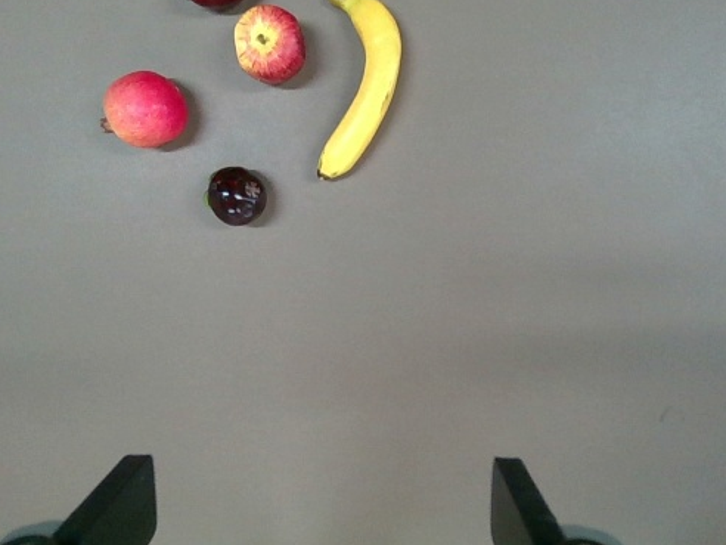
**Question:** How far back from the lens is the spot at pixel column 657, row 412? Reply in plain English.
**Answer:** Approximately 63.2 centimetres.

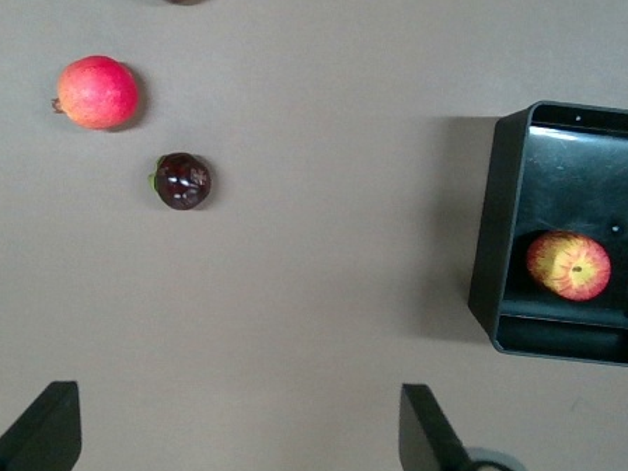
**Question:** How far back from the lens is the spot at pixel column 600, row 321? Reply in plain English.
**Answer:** Approximately 65.4 centimetres.

